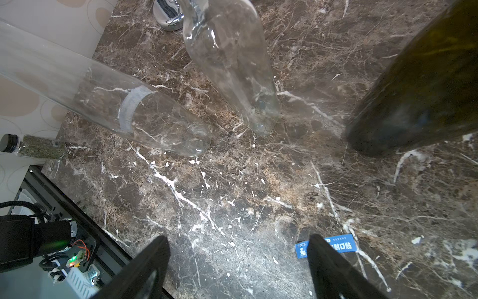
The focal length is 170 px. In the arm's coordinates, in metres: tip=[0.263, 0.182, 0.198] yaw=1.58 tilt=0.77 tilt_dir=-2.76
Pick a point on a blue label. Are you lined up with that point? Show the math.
Blue label: at (339, 244)
Where the gripper would land if lowered straight down: (278, 211)
Gap right in the image: about 0.083 m
Gap up in the image: about -0.039 m
Image right, in the arm's axes = (cos(yaw), sin(yaw)) = (cos(1.58), sin(1.58)) = (-0.009, 1.000)
Image up, in the arm's axes = (-sin(yaw), cos(yaw)) = (-1.000, -0.009)
Move = gap right * image right + gap up * image up = 0.083 * (-0.009, 1.000) + (-0.039) * (-1.000, -0.009) = (0.038, 0.083) m
Target = tip + move = (0.263, 0.182) + (0.038, 0.083) = (0.301, 0.265) m
Distance to move = sqrt(0.038^2 + 0.083^2) = 0.091 m
Lined up (within 0.02 m)? 0.091 >= 0.02, so no
